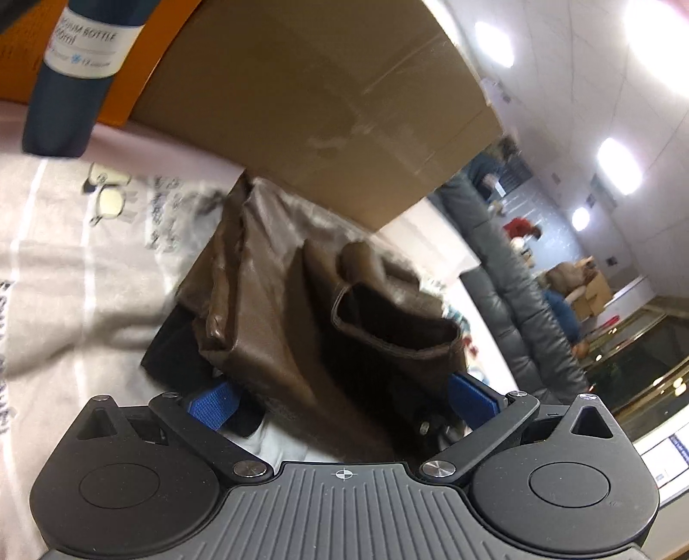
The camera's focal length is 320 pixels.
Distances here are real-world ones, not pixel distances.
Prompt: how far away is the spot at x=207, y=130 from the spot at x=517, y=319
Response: 166.6 cm.

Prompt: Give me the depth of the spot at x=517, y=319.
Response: 153.6 cm.

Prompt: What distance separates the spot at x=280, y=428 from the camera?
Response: 17.6 cm.

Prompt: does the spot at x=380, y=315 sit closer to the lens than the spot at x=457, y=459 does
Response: No.

